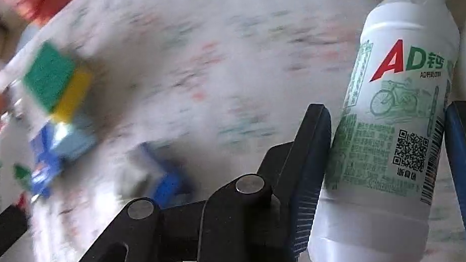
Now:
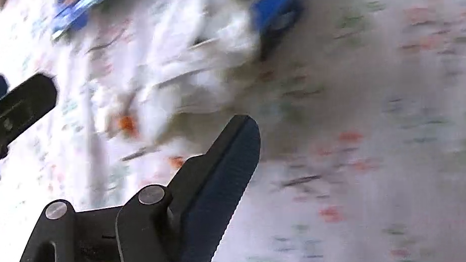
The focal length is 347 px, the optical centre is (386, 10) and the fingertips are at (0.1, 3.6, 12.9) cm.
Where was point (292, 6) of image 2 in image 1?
[183, 188]
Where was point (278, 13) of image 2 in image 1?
[173, 195]
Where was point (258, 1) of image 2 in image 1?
[157, 188]
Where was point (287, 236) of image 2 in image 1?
out of view
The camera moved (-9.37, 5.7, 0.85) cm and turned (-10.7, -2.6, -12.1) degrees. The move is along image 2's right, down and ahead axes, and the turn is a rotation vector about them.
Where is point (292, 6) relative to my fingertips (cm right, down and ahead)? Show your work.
In image 1: (183, 188)
Lens distortion: too large to triangulate
Estimated depth ≈ 20.2 cm
Right of the camera = (x − centre x) × depth ÷ focal length = (292 − 386) × 20.2 ÷ 347 = -5.5 cm
Down from the camera = (y − centre y) × depth ÷ focal length = (6 − 10) × 20.2 ÷ 347 = -0.2 cm
From the fingertips = (right, down, depth) − fingertips = (-5.5, -0.2, 20.2) − (0.1, 3.6, 12.9) = (-5.6, -3.8, 7.3) cm
If I closed now, would that point be between the fingertips? no
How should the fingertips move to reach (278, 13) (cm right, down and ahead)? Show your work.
In image 1: (173, 195)
Lens distortion: too large to triangulate
Estimated depth ≈ 19.5 cm
Right of the camera ≈ -6.3 cm
Down from the camera ≈ 0.2 cm
From the fingertips = (right, down, depth) − fingertips = (-6.3, 0.2, 19.5) − (0.1, 3.6, 12.9) = (-6.4, -3.4, 6.6) cm
If I closed now, would that point be between the fingertips? no
